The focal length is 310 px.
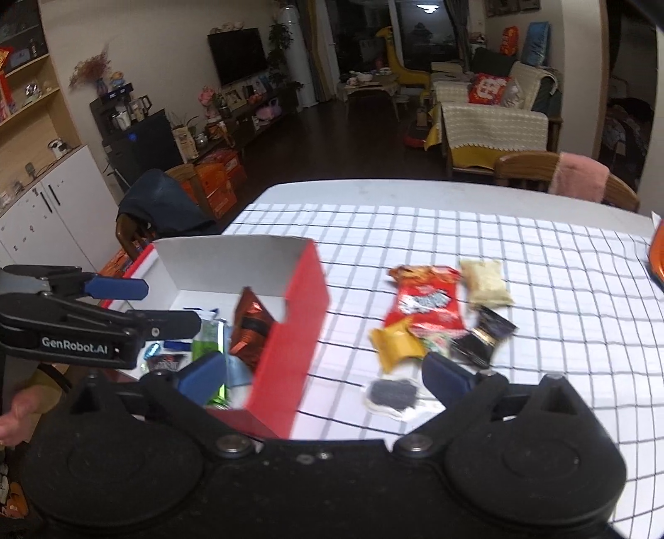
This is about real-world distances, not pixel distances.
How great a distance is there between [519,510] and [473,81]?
284.7cm

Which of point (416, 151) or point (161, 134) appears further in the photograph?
point (416, 151)

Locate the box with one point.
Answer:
[291, 332]

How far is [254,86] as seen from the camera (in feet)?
11.200

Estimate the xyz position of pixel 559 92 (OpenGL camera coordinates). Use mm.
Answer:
(1488, 1214, -1253)

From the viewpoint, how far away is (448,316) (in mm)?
351

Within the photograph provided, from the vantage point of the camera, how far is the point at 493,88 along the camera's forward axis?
5.852 feet

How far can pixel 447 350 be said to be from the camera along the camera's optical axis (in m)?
0.331

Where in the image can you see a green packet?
(210, 344)

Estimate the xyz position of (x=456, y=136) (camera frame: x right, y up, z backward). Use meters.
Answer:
(0.830, 0.933, -1.690)

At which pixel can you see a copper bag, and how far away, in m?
(249, 328), 0.316 m

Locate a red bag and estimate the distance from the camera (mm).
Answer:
(428, 301), 366 mm

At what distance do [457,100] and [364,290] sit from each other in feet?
8.020

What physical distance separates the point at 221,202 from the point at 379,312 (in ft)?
6.781

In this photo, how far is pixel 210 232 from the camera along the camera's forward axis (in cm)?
96.4

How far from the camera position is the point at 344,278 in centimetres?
46.0

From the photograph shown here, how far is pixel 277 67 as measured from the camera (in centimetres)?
361.6

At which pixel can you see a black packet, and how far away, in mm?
(484, 336), 311 mm

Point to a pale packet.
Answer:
(484, 282)

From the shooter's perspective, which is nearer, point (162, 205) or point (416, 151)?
point (162, 205)

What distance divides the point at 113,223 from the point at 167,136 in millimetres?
818

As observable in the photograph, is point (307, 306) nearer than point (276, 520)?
No

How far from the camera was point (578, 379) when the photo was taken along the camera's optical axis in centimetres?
26.7
